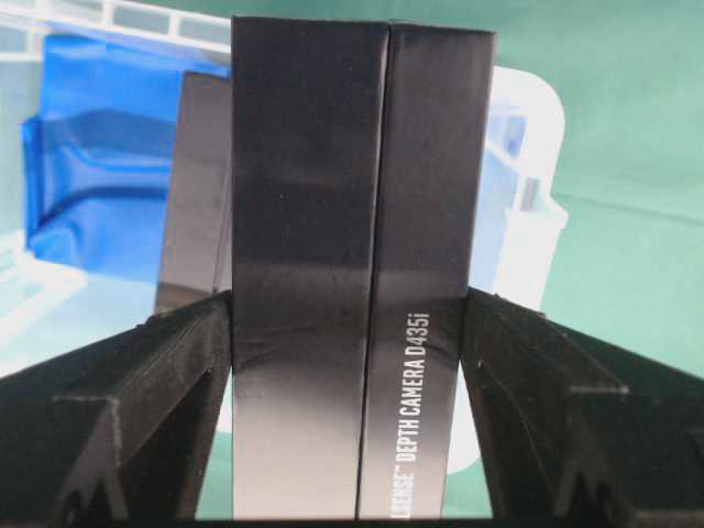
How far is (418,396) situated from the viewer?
0.511 feet

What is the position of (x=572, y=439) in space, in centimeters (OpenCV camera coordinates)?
(2.7, 2.0, 8.7)

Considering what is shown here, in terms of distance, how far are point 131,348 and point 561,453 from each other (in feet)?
0.210

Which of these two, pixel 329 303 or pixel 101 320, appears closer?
pixel 329 303

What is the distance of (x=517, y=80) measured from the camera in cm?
29.8

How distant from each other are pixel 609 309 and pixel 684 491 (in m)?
0.432

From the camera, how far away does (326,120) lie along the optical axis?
12.8cm

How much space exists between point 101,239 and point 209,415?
1.261 feet

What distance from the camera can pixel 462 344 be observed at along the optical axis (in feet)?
0.465

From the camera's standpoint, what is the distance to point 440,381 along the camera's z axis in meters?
0.153

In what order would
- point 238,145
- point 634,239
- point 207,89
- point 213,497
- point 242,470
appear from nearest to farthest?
point 238,145
point 242,470
point 207,89
point 634,239
point 213,497

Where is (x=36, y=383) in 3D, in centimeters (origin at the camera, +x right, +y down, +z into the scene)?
(-4.1, 1.4, 9.5)

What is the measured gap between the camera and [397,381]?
15.4 cm

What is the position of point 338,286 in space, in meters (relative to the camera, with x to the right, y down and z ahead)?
(-0.002, 0.002, 0.145)

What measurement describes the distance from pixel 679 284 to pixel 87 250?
0.400 meters

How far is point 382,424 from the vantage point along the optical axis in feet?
0.520

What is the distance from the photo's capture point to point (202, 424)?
12.8 cm

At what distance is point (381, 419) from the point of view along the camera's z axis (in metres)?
0.158

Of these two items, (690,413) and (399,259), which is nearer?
(690,413)

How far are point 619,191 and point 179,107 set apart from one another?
11.11 inches

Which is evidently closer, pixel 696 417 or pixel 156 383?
pixel 696 417

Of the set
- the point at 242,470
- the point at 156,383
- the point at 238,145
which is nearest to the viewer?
the point at 156,383
